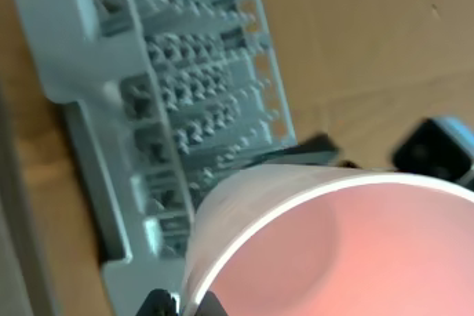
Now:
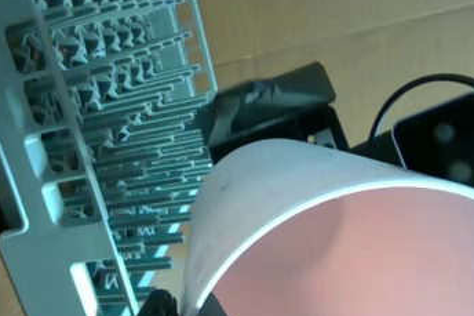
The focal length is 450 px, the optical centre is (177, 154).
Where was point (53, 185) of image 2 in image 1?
[153, 220]
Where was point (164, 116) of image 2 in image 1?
[241, 159]
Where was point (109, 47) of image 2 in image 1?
[194, 95]
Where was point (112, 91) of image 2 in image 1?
[196, 136]
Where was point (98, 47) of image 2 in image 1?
[186, 96]
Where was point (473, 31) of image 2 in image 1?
out of view
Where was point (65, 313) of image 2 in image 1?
out of view
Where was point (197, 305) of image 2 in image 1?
on the gripper
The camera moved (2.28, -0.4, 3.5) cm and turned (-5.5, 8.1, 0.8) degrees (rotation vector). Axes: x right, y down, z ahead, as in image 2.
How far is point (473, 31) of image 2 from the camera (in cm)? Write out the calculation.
Match in image 1: out of view, so can't triangulate
Depth by eye ≈ 75.0 cm
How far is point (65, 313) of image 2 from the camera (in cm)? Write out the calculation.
Match in image 1: out of view, so can't triangulate
Depth by eye ≈ 37.9 cm
